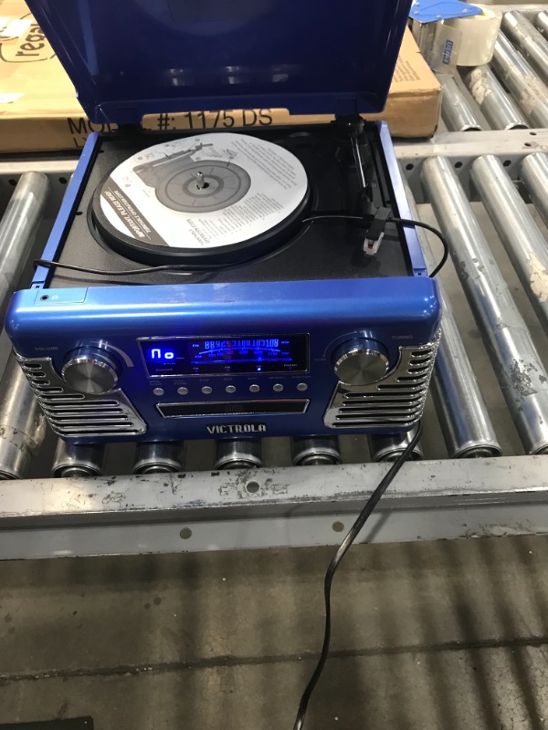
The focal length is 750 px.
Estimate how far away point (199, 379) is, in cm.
59.7
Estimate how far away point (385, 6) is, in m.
0.639
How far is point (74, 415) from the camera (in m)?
0.631
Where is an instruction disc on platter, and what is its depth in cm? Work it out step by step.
Position in the image: (201, 200)
Edges: (91, 216), (307, 185)
Size in pixels = √((307 - 91)² + (216 - 185)²) = 218 px
Actual size ≈ 18.8 cm
Depth = focal length × actual size / size in pixels = 750 × 18.8 / 218 = 64.7 cm
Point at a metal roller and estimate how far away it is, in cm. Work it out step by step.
Position in the image: (456, 380)
Edges: (404, 178), (472, 457)
Size in pixels = √((472 - 404)² + (457 - 178)²) = 287 px
Actual size ≈ 27.6 cm
Depth = focal length × actual size / size in pixels = 750 × 27.6 / 287 = 72.1 cm
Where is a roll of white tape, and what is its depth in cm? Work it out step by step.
Position in the image: (477, 36)
Edges: (468, 65), (486, 7)
Size in pixels = √((486 - 468)² + (65 - 7)²) = 61 px
Actual size ≈ 8.9 cm
Depth = focal length × actual size / size in pixels = 750 × 8.9 / 61 = 109.4 cm
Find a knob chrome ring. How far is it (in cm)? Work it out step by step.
Position in the image: (96, 364)
Edges: (61, 371), (117, 375)
Size in pixels = √((117 - 61)² + (375 - 371)²) = 56 px
Actual size ≈ 4.2 cm
Depth = focal length × actual size / size in pixels = 750 × 4.2 / 56 = 56.2 cm
